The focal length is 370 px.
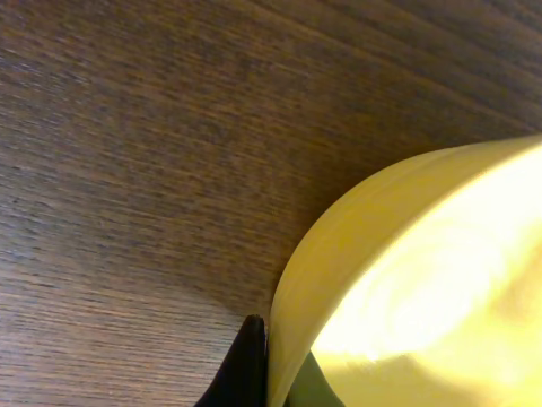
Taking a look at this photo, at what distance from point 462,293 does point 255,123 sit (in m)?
0.082

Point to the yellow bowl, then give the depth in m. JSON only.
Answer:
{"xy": [453, 271], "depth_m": 0.109}

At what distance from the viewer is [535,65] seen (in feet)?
0.319

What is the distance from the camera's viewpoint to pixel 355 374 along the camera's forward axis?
115 millimetres

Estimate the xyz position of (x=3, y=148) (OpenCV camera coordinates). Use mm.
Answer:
(-59, -12, 81)

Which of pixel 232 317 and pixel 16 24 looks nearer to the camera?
pixel 16 24

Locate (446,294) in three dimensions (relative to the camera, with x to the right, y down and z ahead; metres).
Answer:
(0.054, 0.028, 0.112)

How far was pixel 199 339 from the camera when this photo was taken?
103 millimetres

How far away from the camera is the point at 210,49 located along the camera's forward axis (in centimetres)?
8.2

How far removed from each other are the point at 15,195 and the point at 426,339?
123 mm

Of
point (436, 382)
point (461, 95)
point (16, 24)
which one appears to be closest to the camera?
point (16, 24)

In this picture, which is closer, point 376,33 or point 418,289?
point 376,33

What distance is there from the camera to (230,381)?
2.43 inches

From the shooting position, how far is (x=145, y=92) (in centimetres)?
8.3

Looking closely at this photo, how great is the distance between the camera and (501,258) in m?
0.112

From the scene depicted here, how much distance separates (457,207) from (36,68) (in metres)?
0.109

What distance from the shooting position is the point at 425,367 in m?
0.121
